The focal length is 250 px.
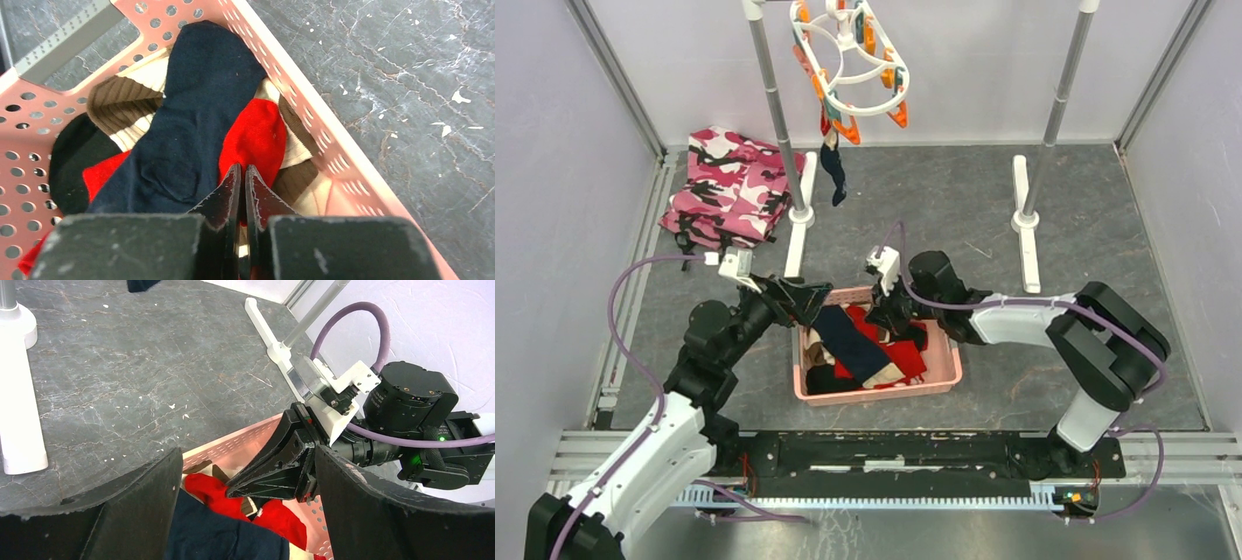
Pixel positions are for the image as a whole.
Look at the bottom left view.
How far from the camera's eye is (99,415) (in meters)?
0.31

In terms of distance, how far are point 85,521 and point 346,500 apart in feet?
0.28

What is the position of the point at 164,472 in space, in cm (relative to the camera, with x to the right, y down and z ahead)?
(-4.0, 2.4, 11.5)

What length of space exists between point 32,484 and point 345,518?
283 millimetres

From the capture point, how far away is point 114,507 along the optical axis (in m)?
0.07

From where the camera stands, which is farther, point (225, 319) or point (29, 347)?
point (225, 319)

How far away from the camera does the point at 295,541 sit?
33.9 centimetres

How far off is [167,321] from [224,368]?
137mm

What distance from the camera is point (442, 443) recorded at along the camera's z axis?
0.24 metres

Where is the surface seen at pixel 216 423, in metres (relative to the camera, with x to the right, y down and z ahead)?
(-0.058, 0.004, 0.414)

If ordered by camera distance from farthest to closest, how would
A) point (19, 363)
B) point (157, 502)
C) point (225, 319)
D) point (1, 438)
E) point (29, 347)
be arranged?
1. point (225, 319)
2. point (29, 347)
3. point (19, 363)
4. point (1, 438)
5. point (157, 502)

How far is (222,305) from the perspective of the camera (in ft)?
2.07

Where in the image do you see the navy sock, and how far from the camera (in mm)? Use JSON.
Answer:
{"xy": [222, 536], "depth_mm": 285}

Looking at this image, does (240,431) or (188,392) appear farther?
(188,392)

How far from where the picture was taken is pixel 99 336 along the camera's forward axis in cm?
36.8

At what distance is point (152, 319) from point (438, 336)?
27.71 inches

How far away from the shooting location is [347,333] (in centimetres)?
81.3

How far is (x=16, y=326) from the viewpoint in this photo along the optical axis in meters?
0.28
